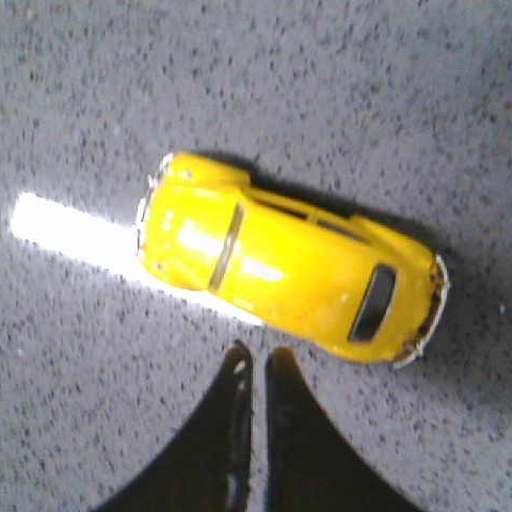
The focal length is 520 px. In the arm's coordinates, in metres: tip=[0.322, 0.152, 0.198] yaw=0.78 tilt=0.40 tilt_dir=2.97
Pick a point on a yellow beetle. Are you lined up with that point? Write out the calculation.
Yellow beetle: at (351, 285)
Going straight down, the gripper lands at: (291, 340)
Error right in the image ≈ 0.018 m
Error up in the image ≈ 0.017 m
Image right, in the arm's axes = (cos(yaw), sin(yaw)) = (cos(0.78), sin(0.78)) = (0.711, 0.703)
Image up, in the arm's axes = (-sin(yaw), cos(yaw)) = (-0.703, 0.711)
Move = error right · image right + error up · image up = 0.018 · (0.711, 0.703) + 0.017 · (-0.703, 0.711) = (0.001, 0.025) m
New position = tip + move = (0.322, 0.152) + (0.001, 0.025) = (0.323, 0.177) m
Distance to move = √(0.001² + 0.025²) = 0.025 m
Lined up (within 0.02 m)? 0.025 ≥ 0.02, so no
